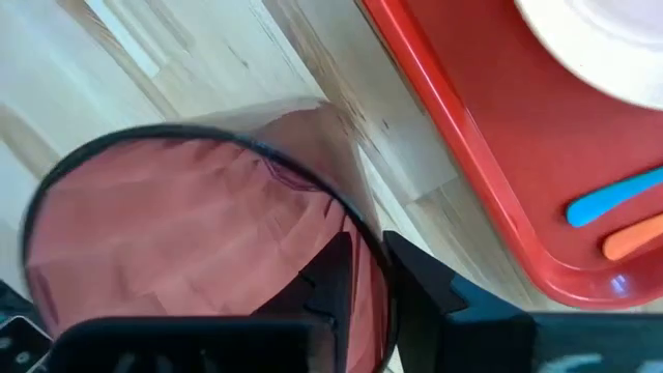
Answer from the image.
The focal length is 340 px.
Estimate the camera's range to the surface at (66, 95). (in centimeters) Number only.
22
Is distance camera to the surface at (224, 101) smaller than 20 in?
yes
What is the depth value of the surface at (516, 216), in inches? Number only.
9
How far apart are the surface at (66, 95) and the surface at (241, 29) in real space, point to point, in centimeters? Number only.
13
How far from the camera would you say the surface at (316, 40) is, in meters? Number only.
0.20
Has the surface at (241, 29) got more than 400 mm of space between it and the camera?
no
